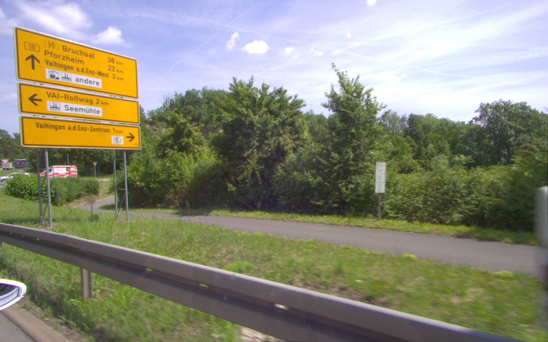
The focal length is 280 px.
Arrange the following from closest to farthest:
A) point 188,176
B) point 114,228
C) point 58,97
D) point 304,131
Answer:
1. point 114,228
2. point 58,97
3. point 304,131
4. point 188,176

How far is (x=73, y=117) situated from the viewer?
961cm

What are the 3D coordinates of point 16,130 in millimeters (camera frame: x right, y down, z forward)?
(-6430, -1106, 7004)

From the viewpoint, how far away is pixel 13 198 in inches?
641

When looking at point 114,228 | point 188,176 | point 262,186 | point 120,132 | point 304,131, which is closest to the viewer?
point 114,228

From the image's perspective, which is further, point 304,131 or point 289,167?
point 304,131

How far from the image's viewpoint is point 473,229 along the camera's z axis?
23.2 ft

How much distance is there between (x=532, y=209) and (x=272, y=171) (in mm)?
9148

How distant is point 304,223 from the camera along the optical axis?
9.65 m

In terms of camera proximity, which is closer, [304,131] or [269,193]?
[269,193]

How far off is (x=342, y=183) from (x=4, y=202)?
1749 cm

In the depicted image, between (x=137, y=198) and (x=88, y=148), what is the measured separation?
13.1m

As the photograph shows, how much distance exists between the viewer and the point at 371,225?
8398 millimetres

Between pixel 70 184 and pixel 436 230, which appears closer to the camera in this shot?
pixel 436 230

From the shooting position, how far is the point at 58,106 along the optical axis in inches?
298

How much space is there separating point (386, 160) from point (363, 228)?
355 centimetres

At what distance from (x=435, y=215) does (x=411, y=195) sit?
5.37 ft

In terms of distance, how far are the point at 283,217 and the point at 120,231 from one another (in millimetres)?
5662

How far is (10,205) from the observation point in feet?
46.2

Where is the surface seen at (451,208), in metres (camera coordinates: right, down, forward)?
(5.50, 0.97, 8.69)

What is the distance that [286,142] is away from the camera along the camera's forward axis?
41.2 feet

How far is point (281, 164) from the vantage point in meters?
13.3

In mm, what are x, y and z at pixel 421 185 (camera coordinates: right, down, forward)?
(5081, 304, 9647)
